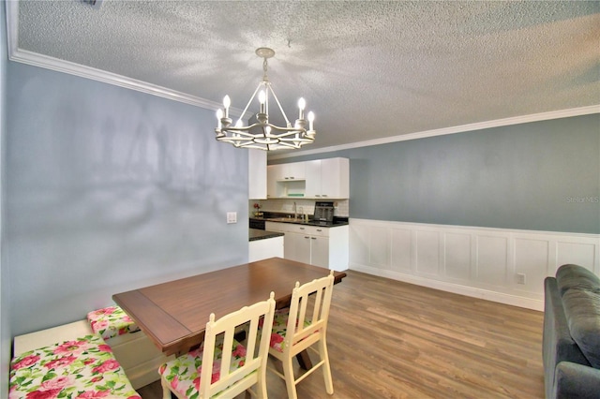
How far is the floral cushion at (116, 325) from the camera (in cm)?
191.8
